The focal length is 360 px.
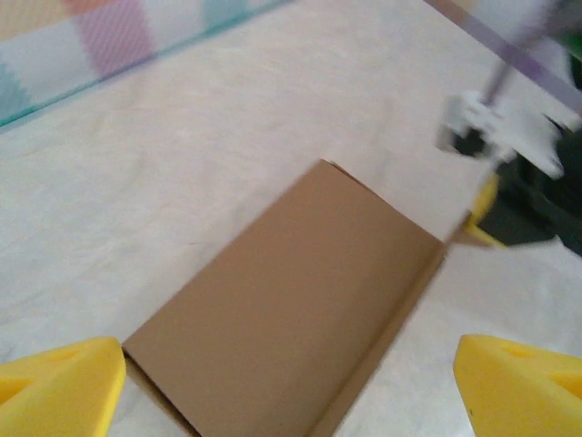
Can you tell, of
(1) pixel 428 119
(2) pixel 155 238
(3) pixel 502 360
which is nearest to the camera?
(3) pixel 502 360

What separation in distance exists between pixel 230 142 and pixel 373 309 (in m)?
0.270

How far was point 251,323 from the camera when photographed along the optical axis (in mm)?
303

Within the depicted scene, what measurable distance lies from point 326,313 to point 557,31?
0.247 metres

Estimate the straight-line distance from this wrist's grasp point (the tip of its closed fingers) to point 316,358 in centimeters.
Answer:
22.1

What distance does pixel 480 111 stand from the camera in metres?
0.243

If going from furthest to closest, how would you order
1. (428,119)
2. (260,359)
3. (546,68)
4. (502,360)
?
(546,68) → (428,119) → (260,359) → (502,360)

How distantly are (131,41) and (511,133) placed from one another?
0.474 m

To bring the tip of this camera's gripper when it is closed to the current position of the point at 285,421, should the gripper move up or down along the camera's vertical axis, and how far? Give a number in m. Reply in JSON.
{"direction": "down", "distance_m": 0.120}

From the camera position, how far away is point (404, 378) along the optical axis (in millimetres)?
357

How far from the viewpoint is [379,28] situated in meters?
0.593

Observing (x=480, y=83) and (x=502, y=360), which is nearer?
(x=502, y=360)

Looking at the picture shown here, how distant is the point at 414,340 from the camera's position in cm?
37.5

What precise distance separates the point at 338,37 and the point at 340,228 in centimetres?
37.3

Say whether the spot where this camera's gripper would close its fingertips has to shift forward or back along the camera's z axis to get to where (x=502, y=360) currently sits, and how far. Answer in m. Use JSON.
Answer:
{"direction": "back", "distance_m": 0.018}

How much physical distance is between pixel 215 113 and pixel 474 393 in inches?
17.76

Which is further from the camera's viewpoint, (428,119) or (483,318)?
(428,119)

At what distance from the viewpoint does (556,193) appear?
0.237 metres

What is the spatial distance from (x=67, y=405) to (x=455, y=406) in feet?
1.251

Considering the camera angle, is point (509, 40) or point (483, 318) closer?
point (483, 318)

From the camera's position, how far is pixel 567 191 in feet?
0.771

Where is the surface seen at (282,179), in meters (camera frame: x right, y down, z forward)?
(-0.004, -0.049, 0.442)

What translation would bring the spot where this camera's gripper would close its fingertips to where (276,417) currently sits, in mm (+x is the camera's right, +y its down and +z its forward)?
(-8, 118, 182)

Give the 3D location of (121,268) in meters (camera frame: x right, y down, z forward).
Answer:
(-0.172, 0.051, 0.371)

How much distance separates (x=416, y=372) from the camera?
0.361m

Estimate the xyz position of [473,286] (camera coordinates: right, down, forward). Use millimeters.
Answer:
(217, 77, 410)

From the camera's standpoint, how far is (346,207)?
1.193ft
